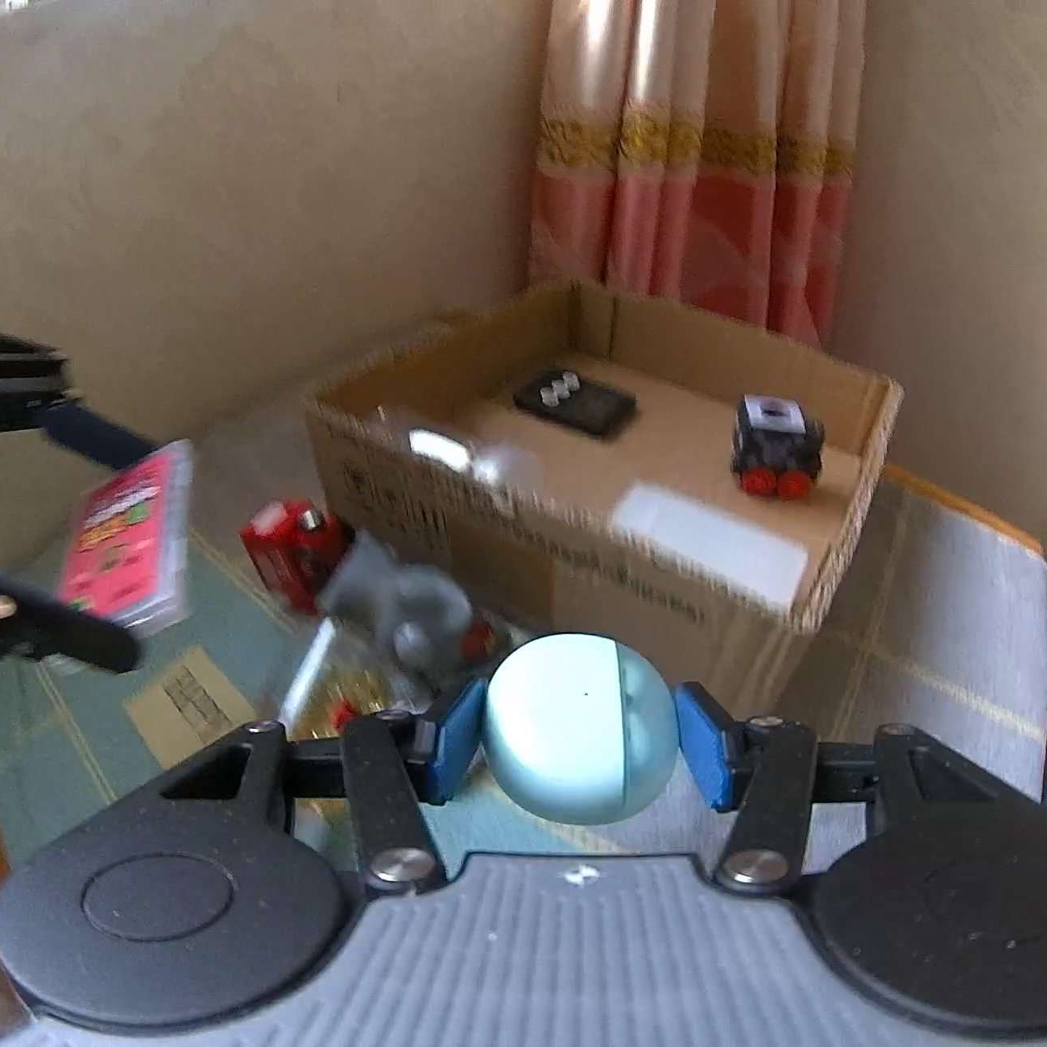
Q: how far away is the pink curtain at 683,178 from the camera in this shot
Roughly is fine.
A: Approximately 49 centimetres.
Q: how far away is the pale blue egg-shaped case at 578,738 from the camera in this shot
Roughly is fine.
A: Approximately 12 centimetres.
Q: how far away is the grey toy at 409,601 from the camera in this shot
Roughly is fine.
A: Approximately 22 centimetres.
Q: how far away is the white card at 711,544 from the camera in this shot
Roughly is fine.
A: Approximately 24 centimetres.
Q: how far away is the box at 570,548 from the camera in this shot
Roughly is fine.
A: Approximately 22 centimetres.
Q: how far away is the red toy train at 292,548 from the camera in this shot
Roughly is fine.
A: Approximately 24 centimetres.
